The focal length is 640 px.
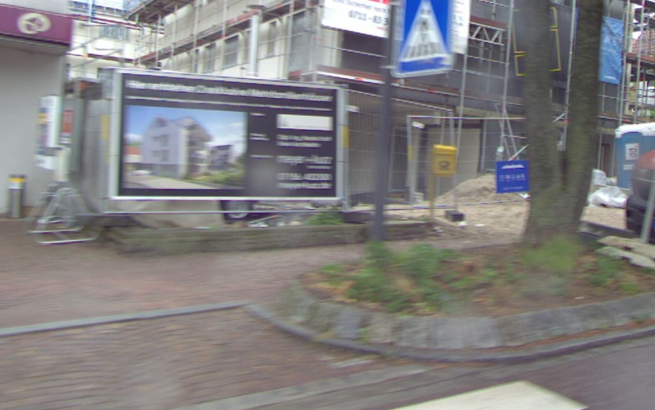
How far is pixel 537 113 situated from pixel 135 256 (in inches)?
194

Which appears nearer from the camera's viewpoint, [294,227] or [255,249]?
[255,249]

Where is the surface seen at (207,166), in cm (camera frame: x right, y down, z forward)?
(-164, -52, 882)

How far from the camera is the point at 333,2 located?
15.3 meters

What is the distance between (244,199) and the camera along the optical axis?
1062 centimetres

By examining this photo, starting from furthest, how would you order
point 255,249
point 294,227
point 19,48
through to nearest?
point 19,48
point 294,227
point 255,249

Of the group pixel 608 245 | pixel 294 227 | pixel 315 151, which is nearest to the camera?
pixel 608 245

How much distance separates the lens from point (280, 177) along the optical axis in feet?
30.3

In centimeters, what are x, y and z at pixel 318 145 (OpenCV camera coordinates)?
(-13, -85, 955)

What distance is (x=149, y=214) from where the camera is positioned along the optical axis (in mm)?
8668

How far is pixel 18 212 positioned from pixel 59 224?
1.57 meters

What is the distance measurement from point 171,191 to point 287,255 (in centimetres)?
199

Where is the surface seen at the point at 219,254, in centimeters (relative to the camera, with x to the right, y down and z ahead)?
(-129, 56, 782)

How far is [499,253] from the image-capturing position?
594 cm

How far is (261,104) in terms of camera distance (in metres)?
9.11

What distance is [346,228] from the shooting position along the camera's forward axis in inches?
366

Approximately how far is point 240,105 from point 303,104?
975 mm

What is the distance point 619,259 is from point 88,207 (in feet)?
23.3

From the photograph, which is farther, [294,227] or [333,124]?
[333,124]

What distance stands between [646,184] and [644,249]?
0.71 metres

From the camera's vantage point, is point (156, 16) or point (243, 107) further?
point (156, 16)

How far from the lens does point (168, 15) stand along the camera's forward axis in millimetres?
30728

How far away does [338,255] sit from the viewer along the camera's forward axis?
7.89m
